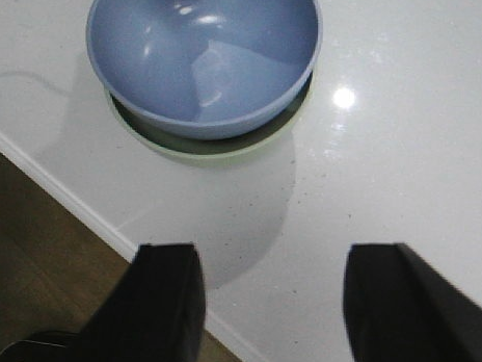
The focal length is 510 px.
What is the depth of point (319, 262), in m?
0.327
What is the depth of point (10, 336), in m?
1.033
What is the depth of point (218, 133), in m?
0.283
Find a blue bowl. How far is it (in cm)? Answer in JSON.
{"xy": [208, 44], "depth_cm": 37.1}
